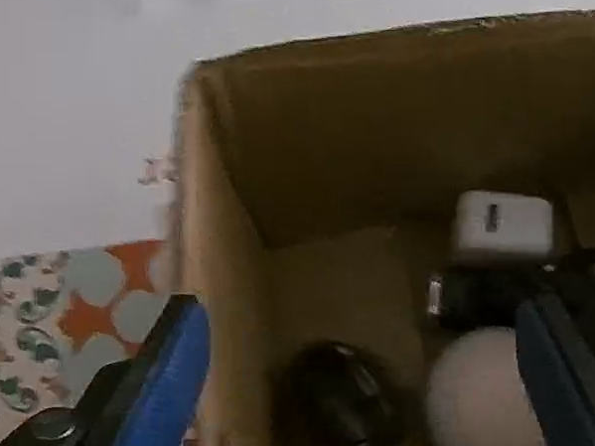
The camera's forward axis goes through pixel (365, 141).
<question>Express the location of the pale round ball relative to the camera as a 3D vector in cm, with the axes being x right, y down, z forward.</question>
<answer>[5.2, 10.4, 23.1]</answer>
